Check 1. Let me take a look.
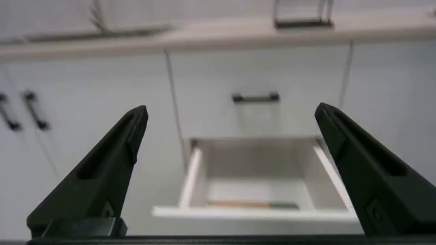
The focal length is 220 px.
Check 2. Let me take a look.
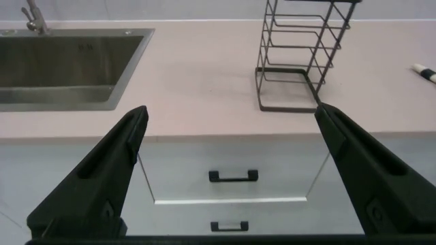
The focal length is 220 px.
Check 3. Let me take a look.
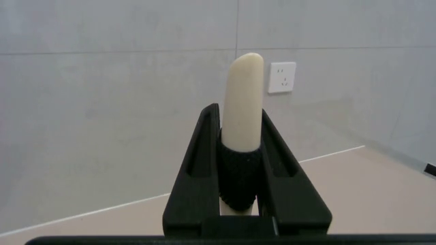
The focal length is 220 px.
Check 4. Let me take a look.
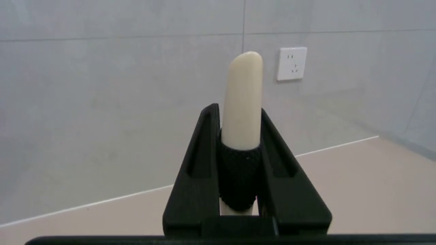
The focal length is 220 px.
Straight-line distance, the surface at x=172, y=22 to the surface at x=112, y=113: 24.3 centimetres.
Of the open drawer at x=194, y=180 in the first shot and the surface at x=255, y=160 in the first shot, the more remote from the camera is the surface at x=255, y=160 in the first shot.
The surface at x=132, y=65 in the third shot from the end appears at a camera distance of 53.1 centimetres.
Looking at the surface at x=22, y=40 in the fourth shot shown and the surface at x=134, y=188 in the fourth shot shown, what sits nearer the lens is the surface at x=22, y=40 in the fourth shot shown.
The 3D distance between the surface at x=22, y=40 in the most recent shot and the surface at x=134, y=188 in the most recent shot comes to 39.9 centimetres.
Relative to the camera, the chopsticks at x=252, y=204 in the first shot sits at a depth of 58.9 centimetres.
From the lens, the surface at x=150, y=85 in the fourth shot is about 51.4 centimetres away.
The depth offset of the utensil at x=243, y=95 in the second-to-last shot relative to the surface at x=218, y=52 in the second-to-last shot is -48.9 centimetres.
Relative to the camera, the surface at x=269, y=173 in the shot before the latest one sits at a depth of 7.8 centimetres.
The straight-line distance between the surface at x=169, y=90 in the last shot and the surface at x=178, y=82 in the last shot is 2.9 centimetres.
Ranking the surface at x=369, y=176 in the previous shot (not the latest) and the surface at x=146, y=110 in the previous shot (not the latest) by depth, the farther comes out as the surface at x=369, y=176 in the previous shot (not the latest).
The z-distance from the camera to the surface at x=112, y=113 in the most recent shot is 50.5 centimetres.
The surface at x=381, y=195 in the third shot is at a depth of 69.3 centimetres.
